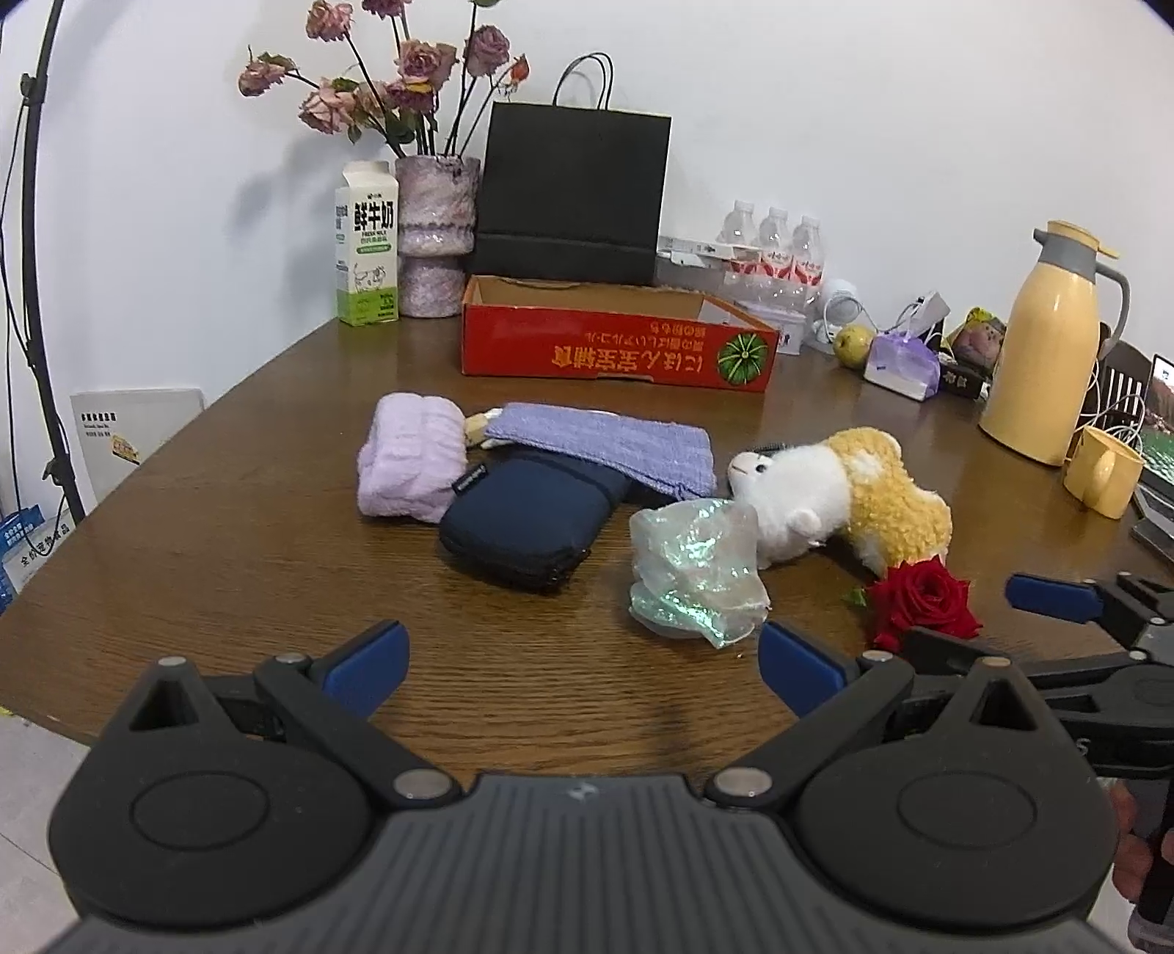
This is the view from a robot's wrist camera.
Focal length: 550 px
The width of the dark navy pouch @ x=523, y=521 is 7.5 cm.
Between the black paper bag @ x=572, y=187 and the dark navy pouch @ x=523, y=521, the one that comes first in depth is the dark navy pouch.
Of the red cardboard box @ x=523, y=329 and the pink towel @ x=413, y=452, the more remote from the camera is the red cardboard box.
